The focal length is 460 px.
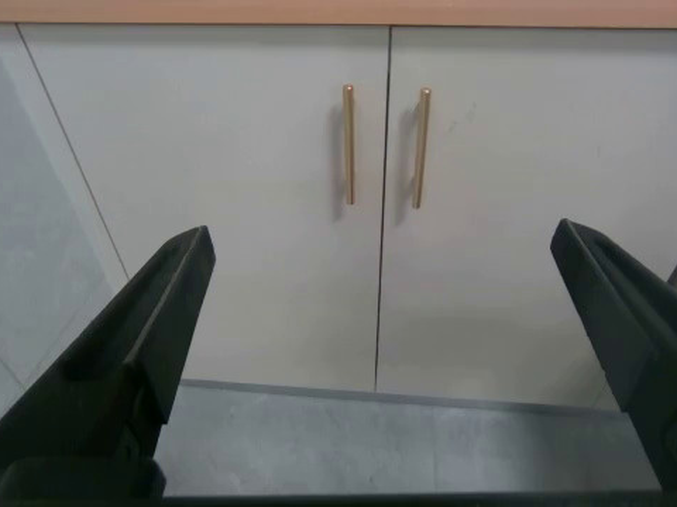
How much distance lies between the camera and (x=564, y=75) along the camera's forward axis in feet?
1.47

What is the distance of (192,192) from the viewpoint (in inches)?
23.62

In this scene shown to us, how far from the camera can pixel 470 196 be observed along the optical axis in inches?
21.76

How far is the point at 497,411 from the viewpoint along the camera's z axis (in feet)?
3.04

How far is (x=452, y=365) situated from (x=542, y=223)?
31.8cm

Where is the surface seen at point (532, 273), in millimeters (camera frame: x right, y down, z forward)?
(267, 29, 618)

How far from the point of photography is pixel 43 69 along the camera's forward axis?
51.9 centimetres

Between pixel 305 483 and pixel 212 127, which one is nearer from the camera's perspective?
pixel 212 127

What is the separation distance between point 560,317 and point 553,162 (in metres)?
0.27

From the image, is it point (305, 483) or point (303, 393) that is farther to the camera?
point (303, 393)

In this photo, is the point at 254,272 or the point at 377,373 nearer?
the point at 254,272

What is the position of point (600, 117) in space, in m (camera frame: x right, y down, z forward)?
(0.276, -0.144, 0.470)

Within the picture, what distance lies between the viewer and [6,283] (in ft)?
1.79

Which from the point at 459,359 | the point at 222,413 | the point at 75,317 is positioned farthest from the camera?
the point at 222,413

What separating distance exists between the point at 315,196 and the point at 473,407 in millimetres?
613

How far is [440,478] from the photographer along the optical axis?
83.3cm

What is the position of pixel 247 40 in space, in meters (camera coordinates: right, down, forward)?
(-0.093, -0.218, 0.467)

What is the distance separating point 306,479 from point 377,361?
27.5cm

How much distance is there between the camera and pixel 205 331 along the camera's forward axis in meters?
0.78

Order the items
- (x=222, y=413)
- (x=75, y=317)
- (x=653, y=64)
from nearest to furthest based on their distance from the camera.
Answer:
(x=653, y=64) → (x=75, y=317) → (x=222, y=413)

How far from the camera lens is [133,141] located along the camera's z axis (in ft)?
1.85

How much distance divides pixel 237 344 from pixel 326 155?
41.2 centimetres

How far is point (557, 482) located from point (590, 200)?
57.2 cm
